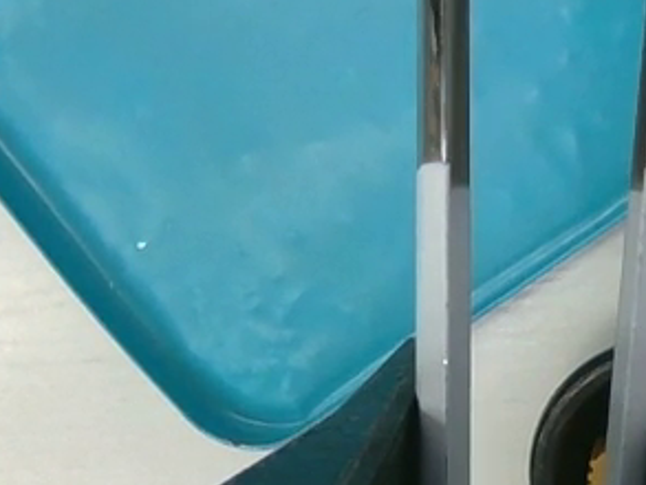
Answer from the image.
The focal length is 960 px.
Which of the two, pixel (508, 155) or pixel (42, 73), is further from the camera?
pixel (42, 73)
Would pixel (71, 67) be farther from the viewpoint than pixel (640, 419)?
yes
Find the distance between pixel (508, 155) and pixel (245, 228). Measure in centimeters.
approximately 7.6 cm
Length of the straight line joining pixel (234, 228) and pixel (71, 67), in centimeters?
approximately 6.0 cm
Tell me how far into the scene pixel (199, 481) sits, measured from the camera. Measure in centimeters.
approximately 29.8 cm
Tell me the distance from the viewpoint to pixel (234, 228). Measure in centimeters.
approximately 27.2 cm
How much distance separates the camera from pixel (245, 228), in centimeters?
approximately 27.0 cm
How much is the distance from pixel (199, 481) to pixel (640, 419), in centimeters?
approximately 20.8 cm
